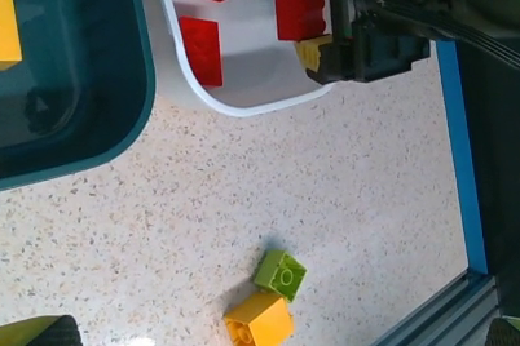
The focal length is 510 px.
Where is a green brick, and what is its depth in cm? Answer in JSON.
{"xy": [278, 271], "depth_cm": 40.7}
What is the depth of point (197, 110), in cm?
38.3
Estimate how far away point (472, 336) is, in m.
0.67
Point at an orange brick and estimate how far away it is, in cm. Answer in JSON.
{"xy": [259, 324], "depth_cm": 37.5}
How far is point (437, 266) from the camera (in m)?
0.61
